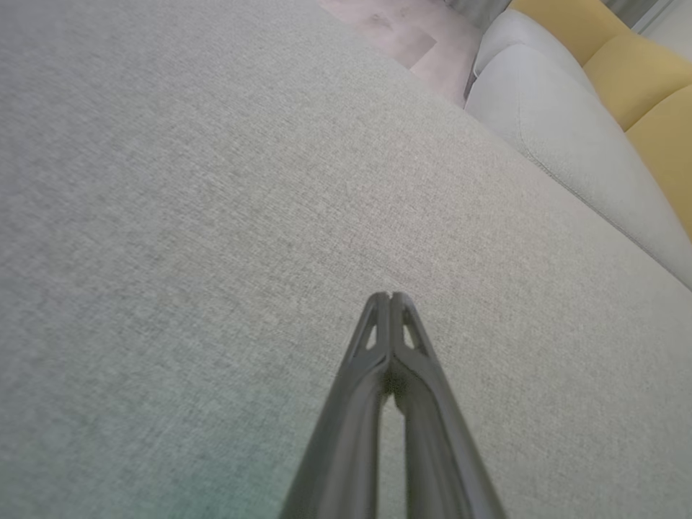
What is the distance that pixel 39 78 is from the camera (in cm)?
16.2

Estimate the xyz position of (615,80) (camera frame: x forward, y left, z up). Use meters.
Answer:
(1.606, -1.339, 0.903)

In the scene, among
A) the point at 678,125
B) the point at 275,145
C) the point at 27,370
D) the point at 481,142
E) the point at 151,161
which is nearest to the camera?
the point at 27,370

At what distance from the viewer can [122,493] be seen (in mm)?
101

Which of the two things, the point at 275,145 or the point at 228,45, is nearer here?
the point at 275,145

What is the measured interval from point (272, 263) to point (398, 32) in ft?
6.522

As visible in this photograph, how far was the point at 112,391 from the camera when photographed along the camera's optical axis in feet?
0.369

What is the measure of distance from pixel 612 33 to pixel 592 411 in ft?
9.288

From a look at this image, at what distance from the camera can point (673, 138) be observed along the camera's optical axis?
3.396 ft

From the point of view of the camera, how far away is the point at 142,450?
10.8 centimetres

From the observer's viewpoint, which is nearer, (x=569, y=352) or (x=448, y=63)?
(x=569, y=352)

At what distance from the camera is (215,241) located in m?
0.150

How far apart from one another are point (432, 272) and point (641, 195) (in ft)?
2.351

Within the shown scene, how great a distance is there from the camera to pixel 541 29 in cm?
190.2

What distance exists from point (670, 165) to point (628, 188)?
2.040 ft

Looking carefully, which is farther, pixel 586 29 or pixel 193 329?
pixel 586 29

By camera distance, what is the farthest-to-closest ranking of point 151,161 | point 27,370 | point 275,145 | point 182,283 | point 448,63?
point 448,63 > point 275,145 > point 151,161 > point 182,283 > point 27,370

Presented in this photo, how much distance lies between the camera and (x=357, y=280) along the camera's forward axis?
165mm

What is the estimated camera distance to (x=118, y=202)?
0.470 feet

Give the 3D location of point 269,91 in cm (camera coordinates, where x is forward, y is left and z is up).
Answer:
(22.1, 4.5, 10.1)

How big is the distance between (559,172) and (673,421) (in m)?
0.455

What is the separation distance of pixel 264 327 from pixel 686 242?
917 millimetres

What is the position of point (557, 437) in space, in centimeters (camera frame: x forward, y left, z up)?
(16.0, -10.6, -9.0)
